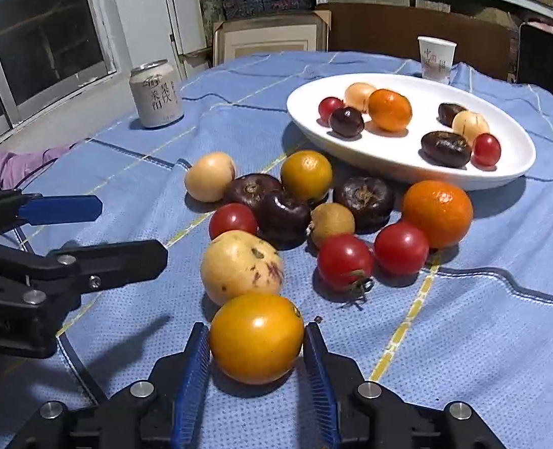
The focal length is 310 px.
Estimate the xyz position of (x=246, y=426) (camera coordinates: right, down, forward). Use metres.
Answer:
(-0.011, 0.082, 0.108)

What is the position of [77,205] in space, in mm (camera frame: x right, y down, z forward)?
(-133, -15, 179)

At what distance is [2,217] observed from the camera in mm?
125

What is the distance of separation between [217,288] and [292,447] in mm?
79

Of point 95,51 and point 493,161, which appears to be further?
point 95,51

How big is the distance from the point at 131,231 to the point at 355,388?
0.199 metres

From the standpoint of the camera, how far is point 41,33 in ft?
2.878

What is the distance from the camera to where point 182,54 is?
143.5cm

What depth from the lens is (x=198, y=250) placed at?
0.200 m

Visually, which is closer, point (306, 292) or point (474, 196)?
point (306, 292)

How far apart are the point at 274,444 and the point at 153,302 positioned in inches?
4.16

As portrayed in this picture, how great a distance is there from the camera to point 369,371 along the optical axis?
0.122m

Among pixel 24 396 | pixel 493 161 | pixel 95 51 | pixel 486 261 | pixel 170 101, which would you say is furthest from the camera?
pixel 95 51

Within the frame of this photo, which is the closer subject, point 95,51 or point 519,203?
point 519,203

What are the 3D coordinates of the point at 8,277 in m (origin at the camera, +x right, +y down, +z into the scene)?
(-0.092, 0.016, 0.076)

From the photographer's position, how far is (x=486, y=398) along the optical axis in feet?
0.333

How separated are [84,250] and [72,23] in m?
1.539

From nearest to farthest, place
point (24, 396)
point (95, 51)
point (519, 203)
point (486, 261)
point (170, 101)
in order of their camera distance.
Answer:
point (24, 396), point (486, 261), point (519, 203), point (170, 101), point (95, 51)

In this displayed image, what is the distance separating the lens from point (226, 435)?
4.14 inches

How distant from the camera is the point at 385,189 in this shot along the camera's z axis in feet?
0.644

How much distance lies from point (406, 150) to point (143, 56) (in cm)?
146.6

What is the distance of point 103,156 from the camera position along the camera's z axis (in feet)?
1.144

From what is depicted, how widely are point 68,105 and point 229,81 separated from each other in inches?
38.80
